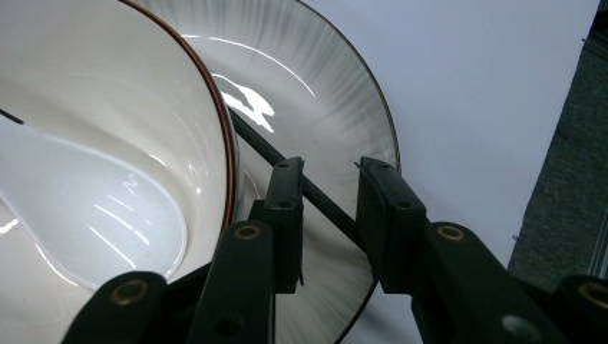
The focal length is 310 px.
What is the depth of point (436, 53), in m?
0.168
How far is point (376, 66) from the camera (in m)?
0.164
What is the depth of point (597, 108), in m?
0.816
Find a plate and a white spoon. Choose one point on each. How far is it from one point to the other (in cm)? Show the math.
Plate: at (298, 86), depth ≈ 14.5 cm
White spoon: at (99, 215), depth ≈ 10.7 cm
Gap in the image plane ≈ 8.8 cm
Depth gap = 14.5 − 10.7 = 3.8 cm
Total distance = √(gap in the image plane² + depth gap²) = √(8.8² + 3.8²) = 9.6 cm
